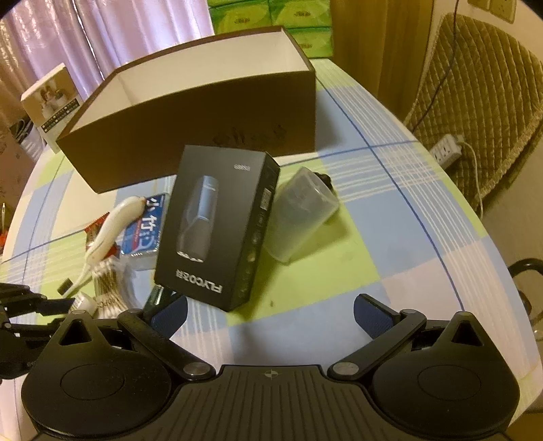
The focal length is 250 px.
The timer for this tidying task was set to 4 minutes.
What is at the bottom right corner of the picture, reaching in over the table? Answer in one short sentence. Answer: It is a black robotic gripper.
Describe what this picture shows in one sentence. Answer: Black robotic grippers reach over a table with a patterned cloth, where an open brown box with a white interior sits behind a dark product box and other small items.
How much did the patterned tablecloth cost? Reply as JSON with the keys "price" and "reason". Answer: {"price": null, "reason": "The photo does not show what the tablecloth cost, so I can't tell."}
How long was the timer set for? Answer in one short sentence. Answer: The timer was set for 4 minutes.
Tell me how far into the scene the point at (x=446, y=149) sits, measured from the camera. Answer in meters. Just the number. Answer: 0.575
